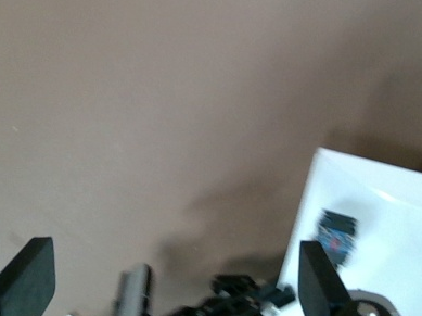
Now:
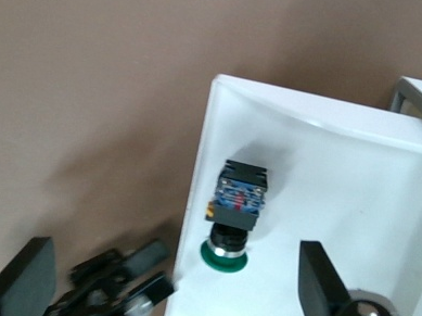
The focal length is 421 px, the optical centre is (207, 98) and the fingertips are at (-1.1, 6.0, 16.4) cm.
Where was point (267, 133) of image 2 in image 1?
[356, 192]
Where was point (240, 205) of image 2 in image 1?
[335, 247]
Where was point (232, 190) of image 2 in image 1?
[329, 235]
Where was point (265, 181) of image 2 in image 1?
[353, 229]
